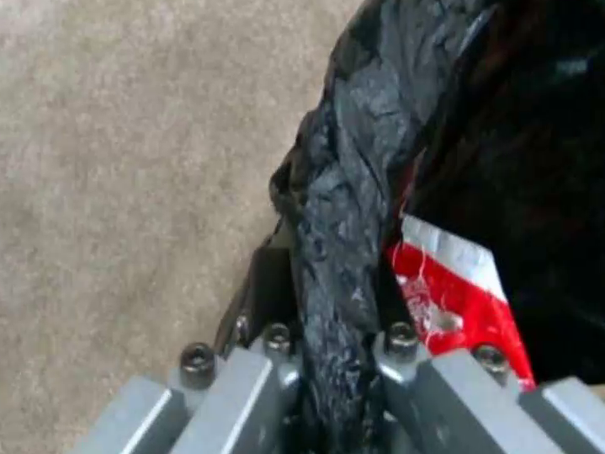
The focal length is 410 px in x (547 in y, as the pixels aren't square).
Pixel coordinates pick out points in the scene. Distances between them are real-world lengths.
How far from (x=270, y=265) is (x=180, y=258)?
8.95 inches

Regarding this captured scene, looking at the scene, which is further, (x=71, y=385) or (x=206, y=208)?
(x=206, y=208)

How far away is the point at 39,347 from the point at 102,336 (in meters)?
0.042

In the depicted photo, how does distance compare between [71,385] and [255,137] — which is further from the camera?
[255,137]

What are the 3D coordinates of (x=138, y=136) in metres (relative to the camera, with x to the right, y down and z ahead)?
(-0.137, -0.056, 0.332)

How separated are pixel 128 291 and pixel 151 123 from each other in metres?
0.109

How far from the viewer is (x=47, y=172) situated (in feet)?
0.987

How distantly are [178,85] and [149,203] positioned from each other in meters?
0.086

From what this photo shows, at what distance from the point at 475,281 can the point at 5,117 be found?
0.342 m

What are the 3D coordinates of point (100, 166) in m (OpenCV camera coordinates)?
(-0.161, -0.036, 0.316)

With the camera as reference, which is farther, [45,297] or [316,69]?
[316,69]

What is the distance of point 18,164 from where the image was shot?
0.295 meters

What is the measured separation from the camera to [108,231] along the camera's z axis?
12.12 inches

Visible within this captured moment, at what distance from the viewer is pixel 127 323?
0.299 m

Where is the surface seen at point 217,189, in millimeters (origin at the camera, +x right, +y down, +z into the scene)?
(-73, -24, 346)

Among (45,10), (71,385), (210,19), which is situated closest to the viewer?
(71,385)

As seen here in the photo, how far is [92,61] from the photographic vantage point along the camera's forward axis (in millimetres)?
331

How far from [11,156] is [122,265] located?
0.103m

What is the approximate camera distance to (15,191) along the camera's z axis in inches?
11.41

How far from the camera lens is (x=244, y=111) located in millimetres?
371

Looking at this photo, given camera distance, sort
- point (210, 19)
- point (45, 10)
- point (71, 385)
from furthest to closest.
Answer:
1. point (210, 19)
2. point (45, 10)
3. point (71, 385)

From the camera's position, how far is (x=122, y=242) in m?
0.310

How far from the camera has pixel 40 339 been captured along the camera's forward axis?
276 millimetres
